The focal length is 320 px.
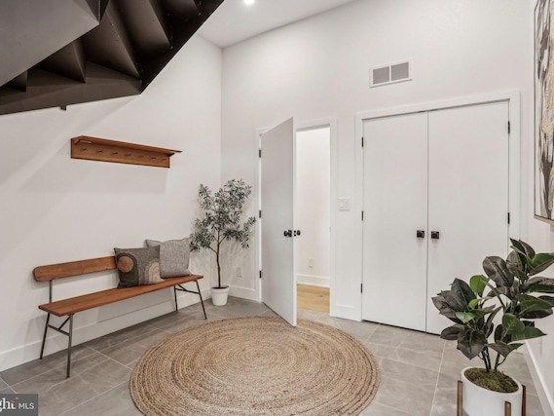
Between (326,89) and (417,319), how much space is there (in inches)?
101

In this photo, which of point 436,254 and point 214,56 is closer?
point 436,254

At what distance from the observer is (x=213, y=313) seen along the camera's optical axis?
3.64 meters

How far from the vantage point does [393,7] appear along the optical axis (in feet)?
10.2

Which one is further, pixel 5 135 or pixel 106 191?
pixel 106 191

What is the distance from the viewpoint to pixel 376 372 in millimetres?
2302

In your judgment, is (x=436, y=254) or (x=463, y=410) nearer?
(x=463, y=410)

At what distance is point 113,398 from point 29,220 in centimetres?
153

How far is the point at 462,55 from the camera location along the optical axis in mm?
2798

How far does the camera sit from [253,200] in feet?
13.3

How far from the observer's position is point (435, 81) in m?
2.92

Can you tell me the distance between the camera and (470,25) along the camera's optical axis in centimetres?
276

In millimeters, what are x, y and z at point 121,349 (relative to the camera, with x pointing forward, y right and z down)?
(2740, -1334, 1210)

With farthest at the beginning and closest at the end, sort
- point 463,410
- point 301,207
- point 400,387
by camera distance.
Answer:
1. point 301,207
2. point 400,387
3. point 463,410

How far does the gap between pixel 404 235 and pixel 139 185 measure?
2761 millimetres

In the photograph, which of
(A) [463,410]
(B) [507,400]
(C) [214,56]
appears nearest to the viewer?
(B) [507,400]

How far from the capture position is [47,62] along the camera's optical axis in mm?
2304

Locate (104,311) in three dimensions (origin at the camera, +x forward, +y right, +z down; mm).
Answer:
(3052, -1643, 984)

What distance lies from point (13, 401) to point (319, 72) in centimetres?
380

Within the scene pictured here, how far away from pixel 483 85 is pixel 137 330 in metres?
3.91

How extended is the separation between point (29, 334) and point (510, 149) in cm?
417

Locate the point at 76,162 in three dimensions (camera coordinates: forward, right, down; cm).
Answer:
(284, -178, -41)

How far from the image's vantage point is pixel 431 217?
2935mm
